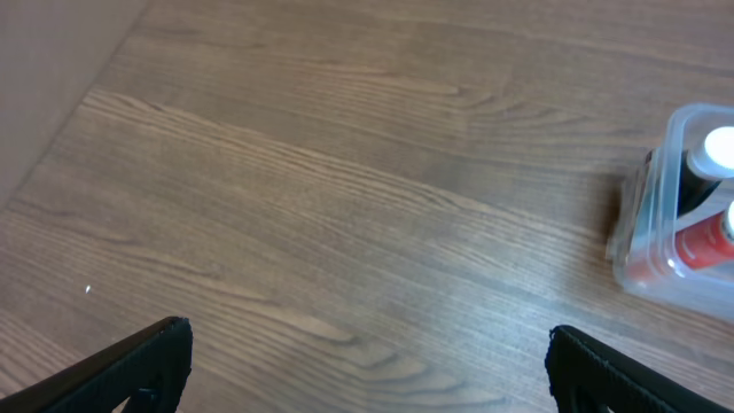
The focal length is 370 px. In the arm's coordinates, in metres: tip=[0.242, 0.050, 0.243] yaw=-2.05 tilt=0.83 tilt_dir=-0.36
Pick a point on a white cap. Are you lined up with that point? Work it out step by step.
White cap: pixel (709, 160)
Going straight down, the gripper lands at: (404, 349)
Error right in the picture ≈ 0.201 m
Error up in the picture ≈ 0.111 m
Picture right, in the arm's axes = (cos(yaw), sin(yaw)) = (cos(-2.05), sin(-2.05)) = (-0.461, -0.887)
Picture up, in the arm's axes = (-sin(yaw), cos(yaw)) = (0.887, -0.461)
Move = error right × picture right + error up × picture up = 0.201 × (-0.461, -0.887) + 0.111 × (0.887, -0.461) = (0.006, -0.229) m
Target = tip + move = (0.242, 0.050) + (0.006, -0.229) = (0.248, -0.179) m
Distance to move = √(0.006² + (-0.229)²) = 0.229 m
Lined up (within 0.02 m)? 0.229 ≥ 0.02, so no
